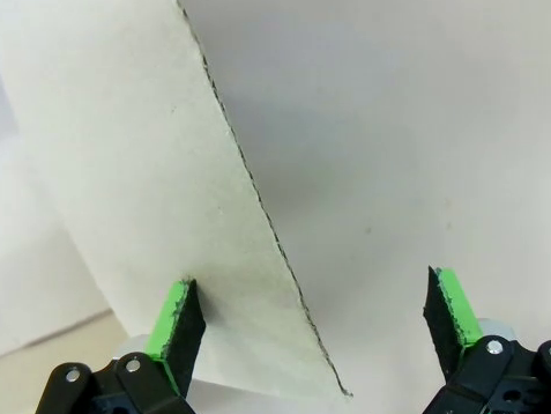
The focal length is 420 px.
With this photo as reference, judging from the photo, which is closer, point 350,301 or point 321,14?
point 321,14

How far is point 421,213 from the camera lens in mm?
343

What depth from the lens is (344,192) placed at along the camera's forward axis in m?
0.32

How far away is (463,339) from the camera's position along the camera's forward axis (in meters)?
0.10

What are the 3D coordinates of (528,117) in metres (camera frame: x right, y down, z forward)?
(0.242, -0.084, 0.347)

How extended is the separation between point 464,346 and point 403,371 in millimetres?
321

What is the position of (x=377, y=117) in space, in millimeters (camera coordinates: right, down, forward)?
(78, -69, 313)

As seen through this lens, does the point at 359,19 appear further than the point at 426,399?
No

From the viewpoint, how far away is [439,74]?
1.034 ft

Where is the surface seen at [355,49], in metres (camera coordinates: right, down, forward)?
(0.059, -0.117, 0.295)

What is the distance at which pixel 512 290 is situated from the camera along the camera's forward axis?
395mm

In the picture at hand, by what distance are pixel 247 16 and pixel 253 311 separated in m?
0.21

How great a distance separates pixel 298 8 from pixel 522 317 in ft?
1.31

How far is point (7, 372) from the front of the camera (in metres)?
0.26

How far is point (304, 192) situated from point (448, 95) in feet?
0.48

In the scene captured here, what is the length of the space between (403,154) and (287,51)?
12.4 centimetres

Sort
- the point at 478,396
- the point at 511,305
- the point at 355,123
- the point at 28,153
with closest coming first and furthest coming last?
the point at 478,396 → the point at 28,153 → the point at 355,123 → the point at 511,305

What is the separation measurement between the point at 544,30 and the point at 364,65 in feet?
0.69

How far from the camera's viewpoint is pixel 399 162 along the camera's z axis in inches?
12.84

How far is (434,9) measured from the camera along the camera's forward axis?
0.985ft

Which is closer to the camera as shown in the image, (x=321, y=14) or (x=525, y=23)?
(x=321, y=14)

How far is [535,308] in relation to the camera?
414 mm

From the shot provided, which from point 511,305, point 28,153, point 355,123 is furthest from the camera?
point 511,305
